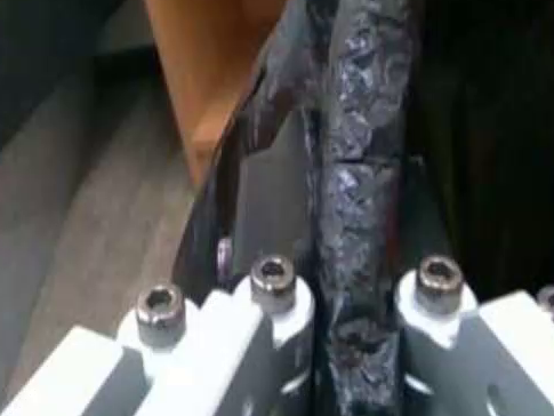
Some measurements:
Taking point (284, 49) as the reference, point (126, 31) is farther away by 36 inches.
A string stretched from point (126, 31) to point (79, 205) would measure 13 inches.
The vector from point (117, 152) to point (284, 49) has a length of 31 inches.
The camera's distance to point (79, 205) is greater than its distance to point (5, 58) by 11 inches.
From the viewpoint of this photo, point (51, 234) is 29 inches away.
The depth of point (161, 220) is 29 inches.
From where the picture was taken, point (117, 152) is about 35 inches away.
